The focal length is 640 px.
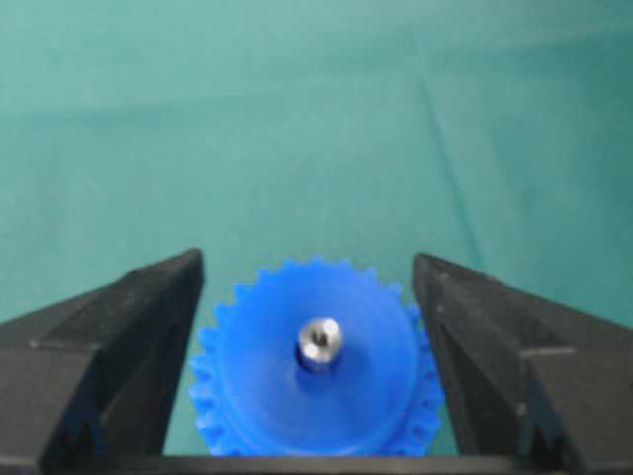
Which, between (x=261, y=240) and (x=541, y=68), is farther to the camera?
(x=541, y=68)

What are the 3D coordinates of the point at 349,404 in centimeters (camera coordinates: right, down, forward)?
(1.0, 4.4, 17.9)

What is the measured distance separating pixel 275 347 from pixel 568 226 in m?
0.139

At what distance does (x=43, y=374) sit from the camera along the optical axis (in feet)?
0.285

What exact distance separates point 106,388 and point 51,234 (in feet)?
0.577

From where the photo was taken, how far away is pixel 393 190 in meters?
0.267

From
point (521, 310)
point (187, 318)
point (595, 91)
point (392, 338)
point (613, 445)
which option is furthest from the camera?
point (595, 91)

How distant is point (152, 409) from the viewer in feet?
0.406

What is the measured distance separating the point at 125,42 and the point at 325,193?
0.429 ft

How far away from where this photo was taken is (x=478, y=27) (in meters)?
0.314

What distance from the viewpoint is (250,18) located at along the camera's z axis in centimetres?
31.8

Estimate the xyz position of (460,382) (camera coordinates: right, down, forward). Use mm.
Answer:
(30, 27, 130)

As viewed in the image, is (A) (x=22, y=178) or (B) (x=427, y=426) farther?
(A) (x=22, y=178)

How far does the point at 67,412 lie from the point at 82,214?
0.190 m

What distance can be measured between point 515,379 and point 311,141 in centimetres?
19.4

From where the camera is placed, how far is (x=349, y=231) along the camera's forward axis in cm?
25.7

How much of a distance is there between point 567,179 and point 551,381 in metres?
0.200

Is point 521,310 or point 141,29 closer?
point 521,310

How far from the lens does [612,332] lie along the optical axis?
0.330 feet

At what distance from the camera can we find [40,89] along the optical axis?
11.62 inches

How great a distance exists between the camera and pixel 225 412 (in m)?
0.187

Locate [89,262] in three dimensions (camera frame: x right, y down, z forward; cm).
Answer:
(-8.7, 0.6, 25.1)

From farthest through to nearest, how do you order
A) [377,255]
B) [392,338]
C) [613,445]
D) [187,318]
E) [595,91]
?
[595,91] > [377,255] > [392,338] > [187,318] > [613,445]
